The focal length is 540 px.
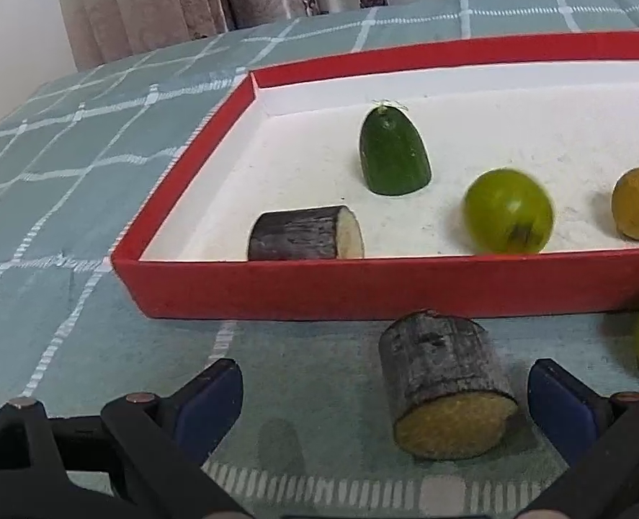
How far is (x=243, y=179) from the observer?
0.299 meters

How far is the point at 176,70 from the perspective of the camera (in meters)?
0.493

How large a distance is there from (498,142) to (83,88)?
1.596 ft

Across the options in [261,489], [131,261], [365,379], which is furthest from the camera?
[131,261]

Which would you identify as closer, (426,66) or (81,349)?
(81,349)

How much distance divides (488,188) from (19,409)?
165mm

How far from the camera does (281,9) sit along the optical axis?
823 millimetres

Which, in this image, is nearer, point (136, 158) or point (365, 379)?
point (365, 379)

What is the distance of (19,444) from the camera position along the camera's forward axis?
0.085m

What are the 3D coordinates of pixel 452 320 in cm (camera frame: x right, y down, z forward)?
(3.8, 1.8, 15.1)

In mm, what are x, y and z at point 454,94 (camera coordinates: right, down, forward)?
(81, -101, 310)

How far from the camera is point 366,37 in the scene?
1.428 ft

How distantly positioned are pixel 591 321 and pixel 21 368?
0.247 meters

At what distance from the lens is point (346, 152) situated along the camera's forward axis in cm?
29.1

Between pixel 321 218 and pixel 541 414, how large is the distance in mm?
102

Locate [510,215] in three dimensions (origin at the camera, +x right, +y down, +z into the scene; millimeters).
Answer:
(67, -15, 182)

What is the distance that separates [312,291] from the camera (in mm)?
189

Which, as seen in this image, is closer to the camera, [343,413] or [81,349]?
[343,413]

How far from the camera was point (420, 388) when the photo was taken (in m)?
0.136

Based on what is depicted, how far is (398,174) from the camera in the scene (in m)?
0.237

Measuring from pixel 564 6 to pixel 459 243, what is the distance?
1.098 feet

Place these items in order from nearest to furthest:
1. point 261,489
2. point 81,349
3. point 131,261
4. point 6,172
point 261,489 → point 131,261 → point 81,349 → point 6,172

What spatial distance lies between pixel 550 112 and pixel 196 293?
0.687ft
